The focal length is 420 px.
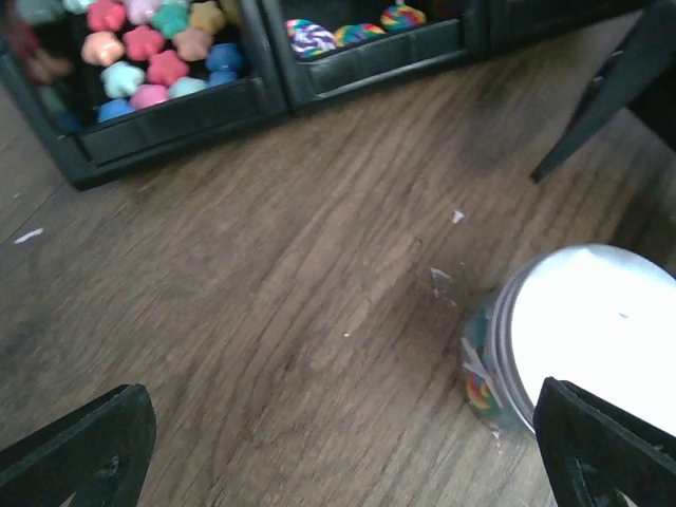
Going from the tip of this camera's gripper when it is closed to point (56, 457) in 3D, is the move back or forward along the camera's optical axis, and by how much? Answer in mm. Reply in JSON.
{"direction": "back", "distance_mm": 30}

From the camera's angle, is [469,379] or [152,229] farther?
[152,229]

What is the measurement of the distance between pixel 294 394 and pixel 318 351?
25 millimetres

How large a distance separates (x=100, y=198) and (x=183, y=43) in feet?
0.359

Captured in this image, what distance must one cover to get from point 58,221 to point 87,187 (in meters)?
0.039

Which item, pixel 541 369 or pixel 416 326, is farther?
pixel 416 326

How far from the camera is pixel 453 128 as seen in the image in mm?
259

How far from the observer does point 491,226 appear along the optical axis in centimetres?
23.8

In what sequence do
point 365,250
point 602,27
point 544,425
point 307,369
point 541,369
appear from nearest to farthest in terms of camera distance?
point 544,425
point 541,369
point 307,369
point 365,250
point 602,27

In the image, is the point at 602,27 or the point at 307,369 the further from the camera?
the point at 602,27

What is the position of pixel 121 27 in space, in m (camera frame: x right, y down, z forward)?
(-0.145, -0.151, 0.270)

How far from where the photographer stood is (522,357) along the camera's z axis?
0.479 ft

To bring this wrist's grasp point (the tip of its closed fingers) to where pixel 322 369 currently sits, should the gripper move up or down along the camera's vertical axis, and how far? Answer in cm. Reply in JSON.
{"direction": "down", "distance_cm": 2.3}

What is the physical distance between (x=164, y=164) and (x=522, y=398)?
22.7cm

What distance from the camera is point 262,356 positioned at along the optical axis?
214mm

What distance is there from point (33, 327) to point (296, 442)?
152 millimetres

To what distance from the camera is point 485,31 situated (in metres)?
0.234

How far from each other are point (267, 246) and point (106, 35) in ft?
0.573

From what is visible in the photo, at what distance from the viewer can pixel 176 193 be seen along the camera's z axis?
24.3cm

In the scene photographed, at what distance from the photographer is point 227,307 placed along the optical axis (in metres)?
0.222

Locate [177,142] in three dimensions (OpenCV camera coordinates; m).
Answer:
(-0.087, -0.061, 0.219)

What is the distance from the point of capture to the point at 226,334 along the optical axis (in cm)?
21.8

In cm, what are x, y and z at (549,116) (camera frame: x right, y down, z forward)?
(13.3, -9.0, 26.2)

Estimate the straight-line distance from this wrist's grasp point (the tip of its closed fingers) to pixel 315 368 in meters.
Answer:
0.121

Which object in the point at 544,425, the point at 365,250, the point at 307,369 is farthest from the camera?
the point at 365,250

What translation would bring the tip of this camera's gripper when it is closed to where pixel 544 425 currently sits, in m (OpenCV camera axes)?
(0.044, 0.003, -0.004)

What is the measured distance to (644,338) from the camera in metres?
0.152
